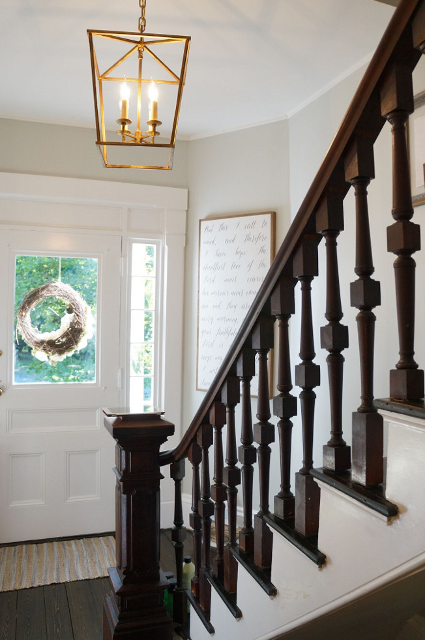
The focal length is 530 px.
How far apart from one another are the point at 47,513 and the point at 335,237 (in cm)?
317

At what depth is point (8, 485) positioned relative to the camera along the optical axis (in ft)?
11.5

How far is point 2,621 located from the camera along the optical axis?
257cm

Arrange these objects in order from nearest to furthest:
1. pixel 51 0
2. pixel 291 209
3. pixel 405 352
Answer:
pixel 405 352 < pixel 51 0 < pixel 291 209

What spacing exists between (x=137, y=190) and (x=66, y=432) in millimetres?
1770

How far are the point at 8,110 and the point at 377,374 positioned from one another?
2856 mm

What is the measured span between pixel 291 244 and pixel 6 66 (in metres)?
2.50

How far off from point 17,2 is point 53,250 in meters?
1.63

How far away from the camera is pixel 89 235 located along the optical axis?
12.2 ft

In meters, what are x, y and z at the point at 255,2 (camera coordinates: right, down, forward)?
(0.19, -1.39, 2.32)

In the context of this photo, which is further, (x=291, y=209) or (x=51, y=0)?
(x=291, y=209)

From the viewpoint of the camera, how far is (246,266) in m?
3.56

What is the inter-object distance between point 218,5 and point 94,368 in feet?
7.88

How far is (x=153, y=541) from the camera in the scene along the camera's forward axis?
6.01 feet

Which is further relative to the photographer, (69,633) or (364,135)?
(69,633)

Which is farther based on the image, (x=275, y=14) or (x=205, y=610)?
(x=275, y=14)

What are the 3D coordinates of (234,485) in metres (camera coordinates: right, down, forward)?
(0.07, 0.53, 1.69)

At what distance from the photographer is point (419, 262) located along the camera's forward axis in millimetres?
2269

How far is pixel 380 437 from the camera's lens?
0.99 meters

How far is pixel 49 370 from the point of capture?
365cm

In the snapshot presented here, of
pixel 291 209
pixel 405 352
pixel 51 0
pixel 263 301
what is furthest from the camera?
pixel 291 209

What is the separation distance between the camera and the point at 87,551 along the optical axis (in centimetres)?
337

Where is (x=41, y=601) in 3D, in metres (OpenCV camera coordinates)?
(-0.89, 1.47, 2.76)
